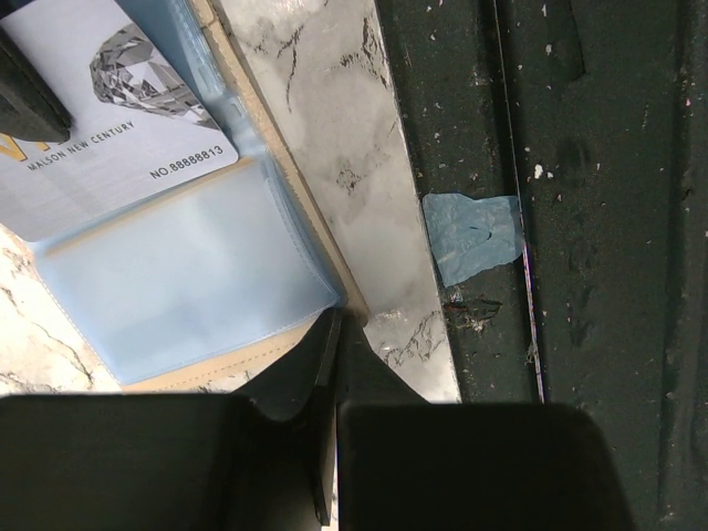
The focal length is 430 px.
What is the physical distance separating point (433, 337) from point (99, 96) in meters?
0.124

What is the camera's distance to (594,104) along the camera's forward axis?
11.6 cm

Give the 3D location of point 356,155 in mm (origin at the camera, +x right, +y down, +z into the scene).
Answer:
(0, -34, 127)

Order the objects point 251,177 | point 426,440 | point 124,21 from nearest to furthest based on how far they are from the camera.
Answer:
point 426,440 < point 124,21 < point 251,177

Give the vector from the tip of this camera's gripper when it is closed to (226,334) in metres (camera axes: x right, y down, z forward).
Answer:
(-0.039, 0.004, 0.002)

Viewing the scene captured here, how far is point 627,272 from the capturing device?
137 millimetres

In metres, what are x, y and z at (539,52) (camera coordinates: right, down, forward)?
(0.047, -0.057, 0.111)

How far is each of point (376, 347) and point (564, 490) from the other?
0.130 m

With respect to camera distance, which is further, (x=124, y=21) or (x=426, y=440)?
(x=124, y=21)

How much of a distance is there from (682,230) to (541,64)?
6.7 cm

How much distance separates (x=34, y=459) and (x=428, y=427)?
0.094 feet

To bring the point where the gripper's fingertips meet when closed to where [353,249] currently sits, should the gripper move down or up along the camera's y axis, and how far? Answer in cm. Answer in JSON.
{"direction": "up", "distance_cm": 2.6}

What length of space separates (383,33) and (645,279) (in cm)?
11.0

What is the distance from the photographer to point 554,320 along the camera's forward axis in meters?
0.148

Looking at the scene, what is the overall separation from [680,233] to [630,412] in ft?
0.240

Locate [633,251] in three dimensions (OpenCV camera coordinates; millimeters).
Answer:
(86, -6, 134)

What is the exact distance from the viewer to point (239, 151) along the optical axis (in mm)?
125

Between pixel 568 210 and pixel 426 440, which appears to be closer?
pixel 426 440

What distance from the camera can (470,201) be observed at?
0.480 feet

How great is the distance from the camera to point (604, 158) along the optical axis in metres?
0.122

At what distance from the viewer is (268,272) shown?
14.1cm

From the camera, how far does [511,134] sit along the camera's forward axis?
12.9 centimetres

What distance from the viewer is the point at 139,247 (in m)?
0.139

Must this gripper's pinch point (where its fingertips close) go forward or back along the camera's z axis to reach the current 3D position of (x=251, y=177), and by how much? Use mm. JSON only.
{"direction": "back", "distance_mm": 21}

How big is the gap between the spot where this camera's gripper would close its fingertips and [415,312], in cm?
2.7

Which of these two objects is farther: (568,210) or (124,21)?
(568,210)

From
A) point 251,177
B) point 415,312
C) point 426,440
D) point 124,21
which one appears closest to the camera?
point 426,440
